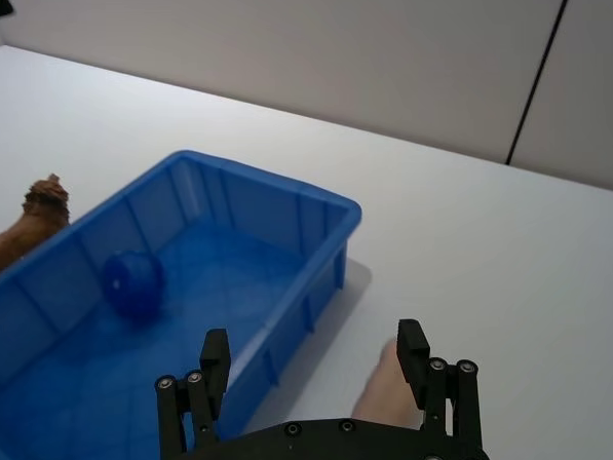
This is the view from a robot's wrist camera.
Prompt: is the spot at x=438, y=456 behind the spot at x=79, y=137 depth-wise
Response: No.

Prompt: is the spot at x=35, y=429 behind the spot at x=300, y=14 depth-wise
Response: No.

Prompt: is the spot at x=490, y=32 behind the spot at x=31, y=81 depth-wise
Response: No.

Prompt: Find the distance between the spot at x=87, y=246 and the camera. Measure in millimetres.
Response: In this image, the depth of the spot at x=87, y=246 is roughly 292 mm.

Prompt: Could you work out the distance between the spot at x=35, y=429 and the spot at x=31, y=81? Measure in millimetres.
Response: From the spot at x=35, y=429 to the spot at x=31, y=81 it is 631 mm.

